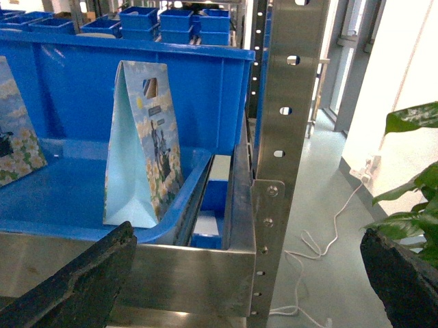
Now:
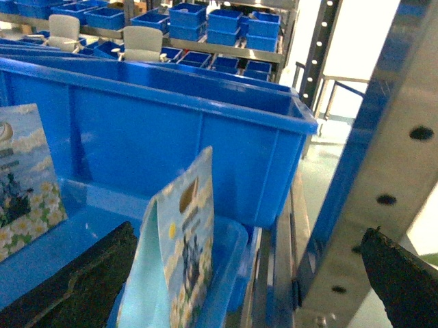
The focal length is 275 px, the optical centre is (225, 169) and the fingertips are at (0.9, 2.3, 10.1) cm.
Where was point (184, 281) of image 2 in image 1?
[156, 161]
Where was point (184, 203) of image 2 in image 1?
[147, 92]
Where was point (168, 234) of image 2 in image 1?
[136, 101]
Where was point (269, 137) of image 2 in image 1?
[217, 68]
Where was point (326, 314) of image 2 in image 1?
[275, 181]
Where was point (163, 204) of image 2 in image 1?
[129, 72]
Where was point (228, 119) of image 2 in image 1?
[181, 58]
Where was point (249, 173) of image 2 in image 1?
[205, 101]
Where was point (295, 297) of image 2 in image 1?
[251, 177]
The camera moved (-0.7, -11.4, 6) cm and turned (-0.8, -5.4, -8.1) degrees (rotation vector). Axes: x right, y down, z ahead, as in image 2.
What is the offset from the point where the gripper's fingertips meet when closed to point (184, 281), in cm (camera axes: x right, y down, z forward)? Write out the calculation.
Match in image 1: (156, 161)
Lens distortion: small
Without the rotation = (156, 161) rotated by (0.8, 5.4, 8.1) degrees = (185, 150)
Shift in y = 150 − 281 = -131 px
Pixels from centre = 150 − 169 = -19 px
Depth = (focal length × move down − pixels from centre × move ahead) / shift = (275 × (-11.4) − (-19) × 6) / (-131) = (-3135 − (-114)) / (-131) = -3021 / (-131) = 23.1 cm
Right of the camera ≈ -3.5 cm
Down from the camera ≈ 9.6 cm
From the fingertips = (right, down, depth) − fingertips = (-3.5, 9.6, 23.1) − (0.9, 2.3, 10.1) = (-4.4, 7.3, 13.0) cm
Between the fingers? no
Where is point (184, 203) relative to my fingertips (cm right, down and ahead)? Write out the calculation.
Match in image 1: (147, 92)
Lens distortion: small
Without the rotation = (147, 92) rotated by (0.8, 5.4, 8.1) degrees = (186, 81)
Shift in y = 81 − 203 = -122 px
Pixels from centre = 81 − 169 = -88 px
Depth = (focal length × move down − pixels from centre × move ahead) / shift = (275 × (-11.4) − (-88) × 6) / (-122) = (-3135 − (-528)) / (-122) = -2607 / (-122) = 21.4 cm
Right of the camera = (x − centre x) × depth / focal length = (184 − 225) × 21.4 / 275 = -3.2 cm
Down from the camera = (y − centre y) × depth / focal length = (203 − 169) × 21.4 / 275 = 2.6 cm
From the fingertips = (right, down, depth) − fingertips = (-3.2, 2.6, 21.4) − (0.9, 2.3, 10.1) = (-4.1, 0.3, 11.3) cm
Between the fingers? no
